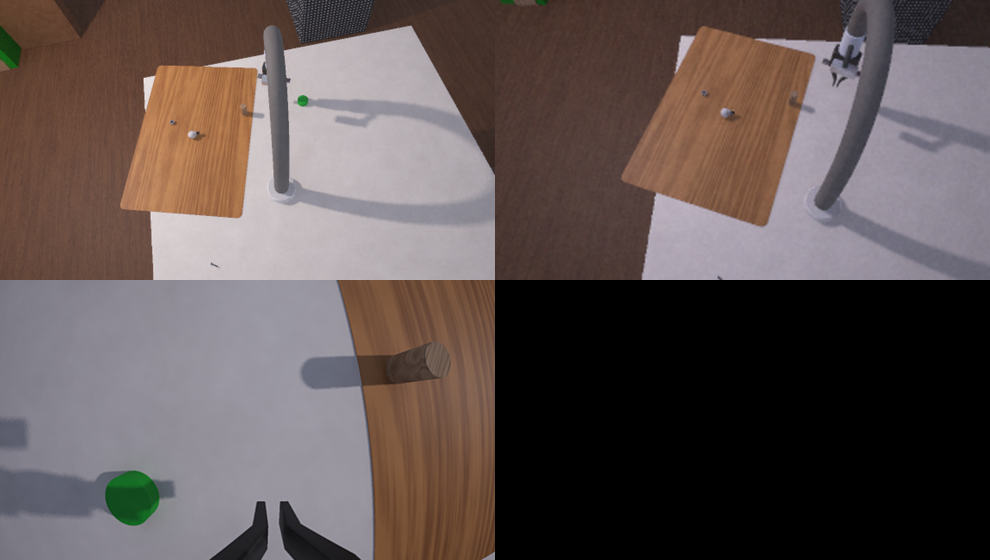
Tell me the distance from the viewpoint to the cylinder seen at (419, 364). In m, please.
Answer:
About 0.121 meters.
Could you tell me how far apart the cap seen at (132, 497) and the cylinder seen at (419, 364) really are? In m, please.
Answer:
About 0.199 meters.
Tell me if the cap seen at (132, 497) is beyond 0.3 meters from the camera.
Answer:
No.
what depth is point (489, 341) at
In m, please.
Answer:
About 0.157 meters.
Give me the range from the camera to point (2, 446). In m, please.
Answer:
About 0.187 meters.
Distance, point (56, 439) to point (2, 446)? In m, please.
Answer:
About 0.094 meters.
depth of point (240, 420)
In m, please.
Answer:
About 0.173 meters.
